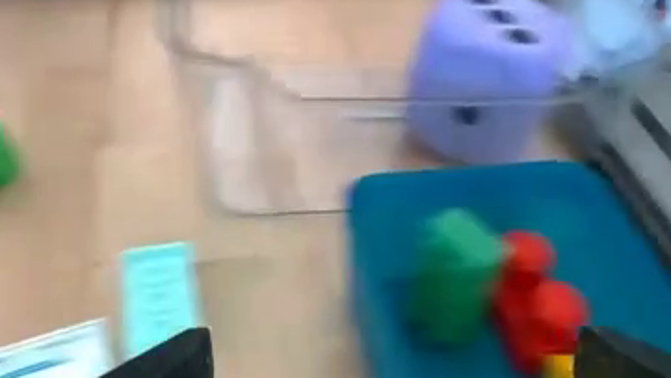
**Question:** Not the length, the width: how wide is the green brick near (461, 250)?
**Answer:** Best guess: 34 millimetres.

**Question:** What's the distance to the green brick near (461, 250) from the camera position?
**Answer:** Depth: 250 millimetres.

